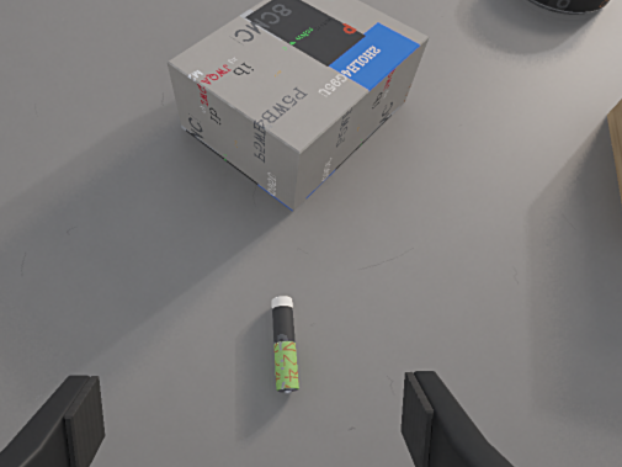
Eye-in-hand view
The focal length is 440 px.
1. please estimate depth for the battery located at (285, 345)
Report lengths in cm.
roughly 21.1 cm
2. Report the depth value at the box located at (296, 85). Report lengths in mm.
roughly 234 mm
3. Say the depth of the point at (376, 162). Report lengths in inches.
roughly 11.2 in
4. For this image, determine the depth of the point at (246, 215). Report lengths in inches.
roughly 10.1 in
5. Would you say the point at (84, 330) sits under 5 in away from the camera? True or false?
false
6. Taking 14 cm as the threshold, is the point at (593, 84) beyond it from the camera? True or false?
true
